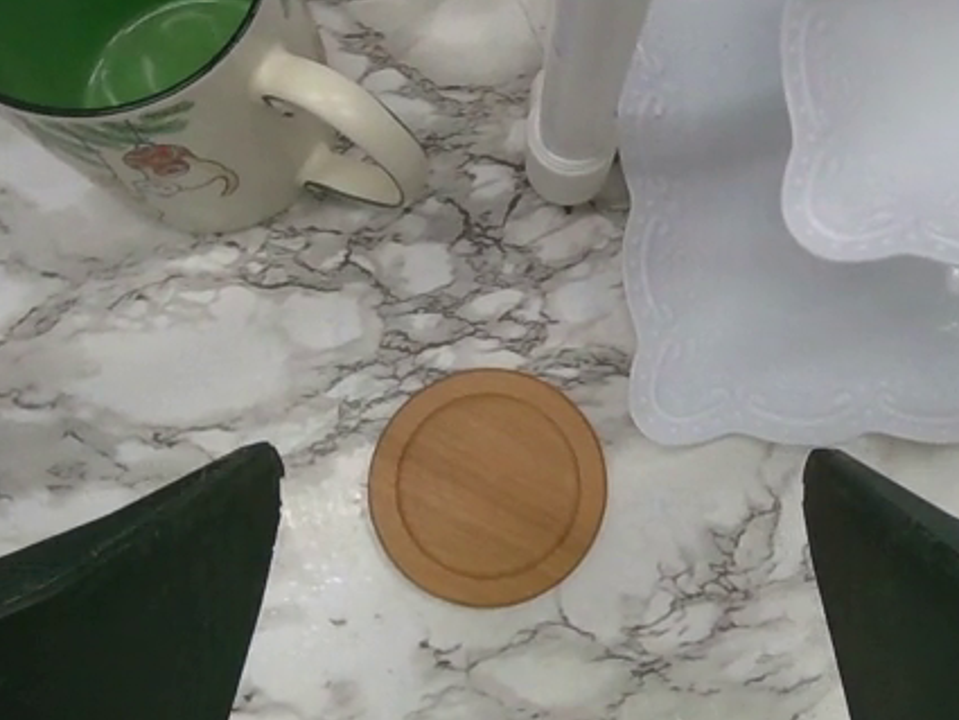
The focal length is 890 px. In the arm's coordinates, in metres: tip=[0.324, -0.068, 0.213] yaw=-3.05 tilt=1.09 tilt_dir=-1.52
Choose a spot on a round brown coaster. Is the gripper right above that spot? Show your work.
Round brown coaster: at (490, 481)
Where the gripper would land: (528, 512)
Offset right in the picture ≈ -0.014 m
Offset up in the picture ≈ 0.011 m
Picture right, in the arm's axes = (cos(yaw), sin(yaw)) = (cos(-3.05), sin(-3.05)) = (-0.996, -0.091)
Picture up, in the arm's axes = (-sin(yaw), cos(yaw)) = (0.091, -0.996)
Move = offset right × picture right + offset up × picture up = -0.014 × (-0.996, -0.091) + 0.011 × (0.091, -0.996) = (0.015, -0.010) m
Target = tip + move = (0.324, -0.068) + (0.015, -0.010) = (0.339, -0.078) m
Length of the move = √(0.015² + (-0.010)²) = 0.018 m
Lined up (within 0.02 m)? 0.018 < 0.02, so yes
